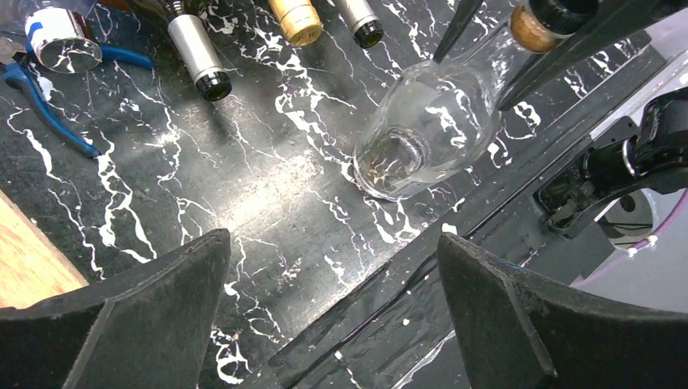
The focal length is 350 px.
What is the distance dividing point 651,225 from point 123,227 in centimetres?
62.3

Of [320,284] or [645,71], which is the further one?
[645,71]

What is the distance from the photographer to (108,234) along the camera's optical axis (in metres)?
0.327

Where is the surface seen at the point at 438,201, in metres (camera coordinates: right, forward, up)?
(0.115, 0.401, -0.004)

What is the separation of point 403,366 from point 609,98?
46.6cm

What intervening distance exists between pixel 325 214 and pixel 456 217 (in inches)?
6.02

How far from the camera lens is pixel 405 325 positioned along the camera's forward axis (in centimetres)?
36.7

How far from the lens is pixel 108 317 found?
72mm

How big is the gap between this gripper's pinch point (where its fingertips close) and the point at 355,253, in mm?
225

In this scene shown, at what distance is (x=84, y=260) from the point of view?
31.9cm

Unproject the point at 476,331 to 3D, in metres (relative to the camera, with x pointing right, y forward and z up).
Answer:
(0.043, 0.109, -0.042)

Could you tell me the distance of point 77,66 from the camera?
0.747 feet

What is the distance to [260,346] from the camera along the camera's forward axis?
333 mm

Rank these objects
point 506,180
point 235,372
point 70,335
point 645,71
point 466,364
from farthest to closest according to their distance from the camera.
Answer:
point 645,71, point 506,180, point 235,372, point 466,364, point 70,335

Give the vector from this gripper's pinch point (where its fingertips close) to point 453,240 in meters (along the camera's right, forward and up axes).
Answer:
(0.046, -0.017, 0.002)

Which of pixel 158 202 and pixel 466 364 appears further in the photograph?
pixel 158 202

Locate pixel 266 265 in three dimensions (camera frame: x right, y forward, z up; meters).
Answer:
(-0.071, 0.350, -0.067)

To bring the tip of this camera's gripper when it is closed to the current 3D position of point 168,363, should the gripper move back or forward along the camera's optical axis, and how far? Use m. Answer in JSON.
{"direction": "back", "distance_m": 0.052}

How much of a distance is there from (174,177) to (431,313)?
30.2cm

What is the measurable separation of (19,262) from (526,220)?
1.697 feet

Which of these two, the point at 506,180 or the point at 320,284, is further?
the point at 506,180

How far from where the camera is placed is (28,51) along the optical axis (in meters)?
0.331

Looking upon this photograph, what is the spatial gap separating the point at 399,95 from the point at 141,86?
0.276m

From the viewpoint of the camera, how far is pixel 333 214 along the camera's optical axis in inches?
14.73

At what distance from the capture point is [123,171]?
34.2cm

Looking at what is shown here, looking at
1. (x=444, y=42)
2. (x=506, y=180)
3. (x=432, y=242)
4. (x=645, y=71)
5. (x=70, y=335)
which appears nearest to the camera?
(x=70, y=335)

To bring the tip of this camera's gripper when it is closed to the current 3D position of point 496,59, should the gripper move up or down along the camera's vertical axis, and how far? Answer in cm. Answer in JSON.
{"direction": "up", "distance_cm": 9.4}
